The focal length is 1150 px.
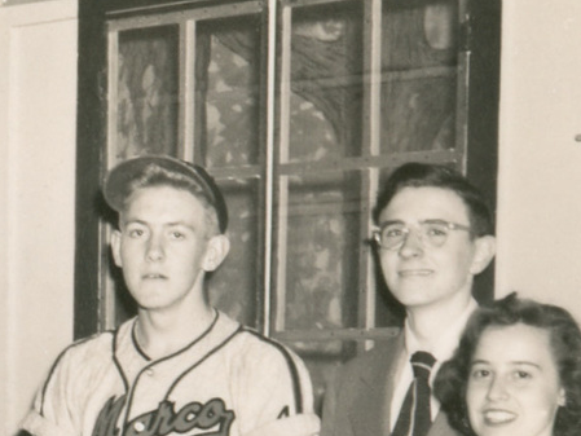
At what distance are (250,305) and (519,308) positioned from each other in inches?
58.1

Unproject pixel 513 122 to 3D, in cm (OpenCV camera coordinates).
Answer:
(60, -26, 309)

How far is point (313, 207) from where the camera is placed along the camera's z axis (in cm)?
363

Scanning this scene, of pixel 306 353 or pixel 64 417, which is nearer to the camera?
pixel 64 417

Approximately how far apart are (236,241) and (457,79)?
3.28ft

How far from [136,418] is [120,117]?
4.92ft

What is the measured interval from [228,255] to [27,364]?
33.6 inches

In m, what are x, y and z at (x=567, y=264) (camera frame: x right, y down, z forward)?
(0.72, 0.12, 2.97)

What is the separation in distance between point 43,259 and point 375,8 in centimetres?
150

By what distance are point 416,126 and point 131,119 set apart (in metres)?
1.13

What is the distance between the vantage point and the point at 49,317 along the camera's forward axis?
4047mm

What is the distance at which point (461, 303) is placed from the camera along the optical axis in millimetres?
2755

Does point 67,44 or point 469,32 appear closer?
point 469,32

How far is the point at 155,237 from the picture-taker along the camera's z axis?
283 centimetres

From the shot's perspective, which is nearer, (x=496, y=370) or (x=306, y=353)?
(x=496, y=370)

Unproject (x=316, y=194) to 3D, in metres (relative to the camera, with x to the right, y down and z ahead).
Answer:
(0.08, -0.07, 3.62)

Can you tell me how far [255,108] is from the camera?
12.4 ft

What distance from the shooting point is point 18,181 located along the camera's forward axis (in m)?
4.14

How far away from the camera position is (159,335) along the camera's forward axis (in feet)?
9.50

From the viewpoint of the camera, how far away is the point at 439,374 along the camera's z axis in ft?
8.62

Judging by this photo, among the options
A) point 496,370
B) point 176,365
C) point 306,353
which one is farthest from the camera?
point 306,353

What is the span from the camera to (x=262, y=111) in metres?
3.69

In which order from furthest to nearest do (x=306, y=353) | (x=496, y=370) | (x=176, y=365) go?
(x=306, y=353) → (x=176, y=365) → (x=496, y=370)
